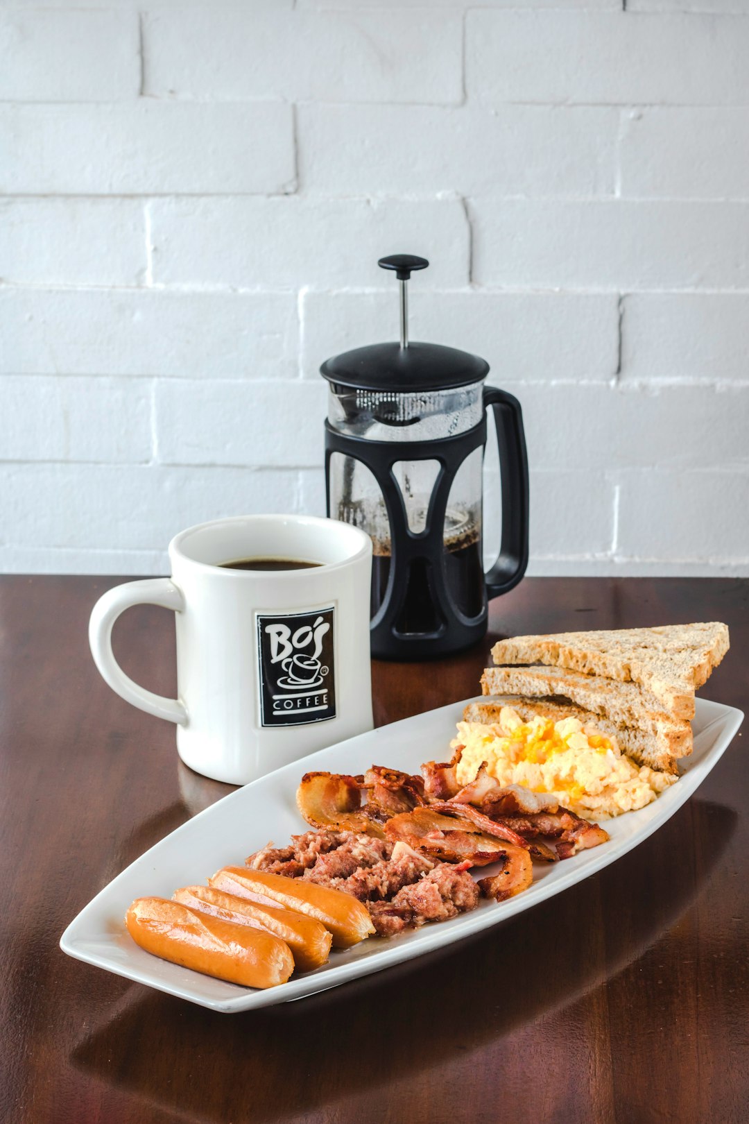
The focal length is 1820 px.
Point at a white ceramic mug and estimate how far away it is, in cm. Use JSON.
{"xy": [255, 643], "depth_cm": 77.1}
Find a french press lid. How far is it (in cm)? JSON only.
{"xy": [406, 353], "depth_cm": 89.6}
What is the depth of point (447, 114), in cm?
119.6
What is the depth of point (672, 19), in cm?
117.6
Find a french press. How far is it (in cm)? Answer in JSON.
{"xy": [424, 483], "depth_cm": 93.0}
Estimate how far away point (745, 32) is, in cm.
117.3
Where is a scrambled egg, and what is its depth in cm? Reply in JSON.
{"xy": [558, 763], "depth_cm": 75.7}
